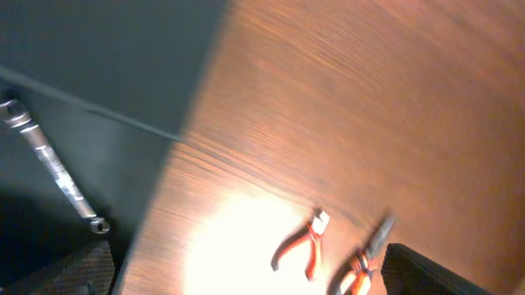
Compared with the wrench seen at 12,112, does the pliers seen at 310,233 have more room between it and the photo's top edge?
Yes

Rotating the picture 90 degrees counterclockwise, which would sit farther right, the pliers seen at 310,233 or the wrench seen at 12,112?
The pliers

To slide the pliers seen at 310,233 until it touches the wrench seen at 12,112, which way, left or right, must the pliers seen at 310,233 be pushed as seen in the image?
Left

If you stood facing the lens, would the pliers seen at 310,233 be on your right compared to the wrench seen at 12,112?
No

